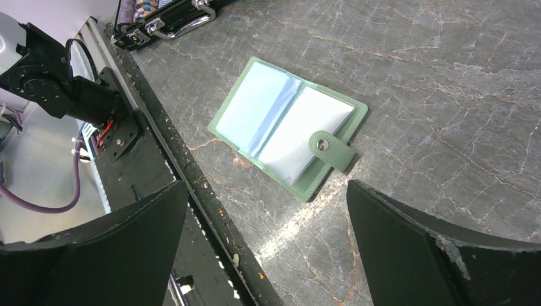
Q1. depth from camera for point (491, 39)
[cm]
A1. About 21.7 cm.

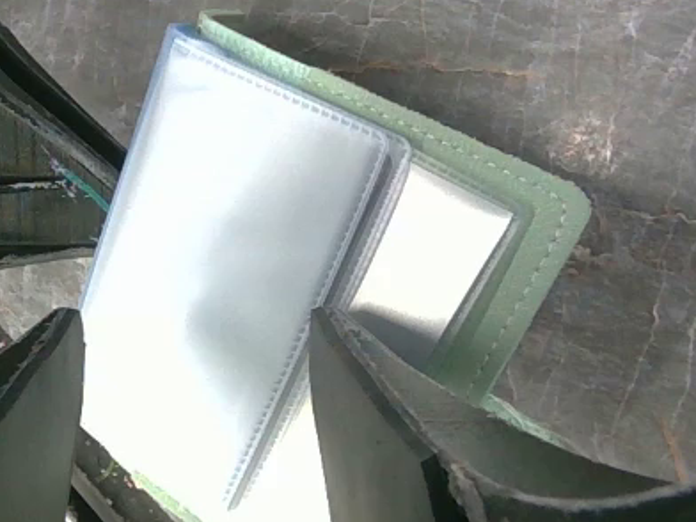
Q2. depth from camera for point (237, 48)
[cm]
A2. About 16.0 cm.

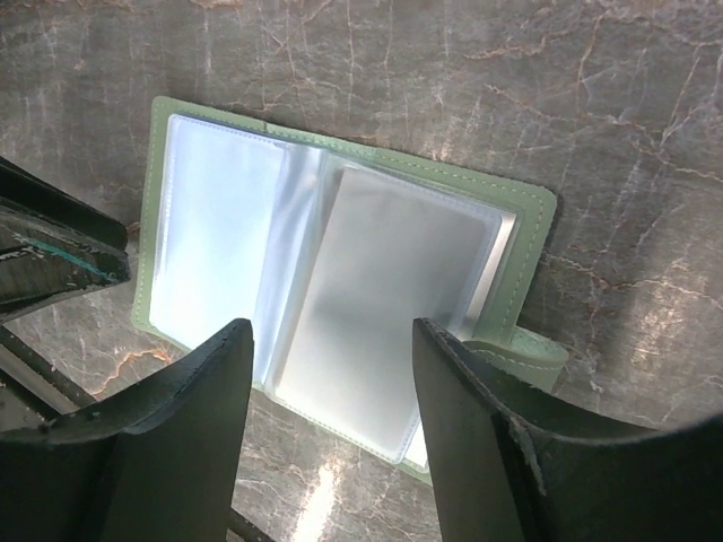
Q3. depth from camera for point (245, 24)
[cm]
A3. About 18.0 cm.

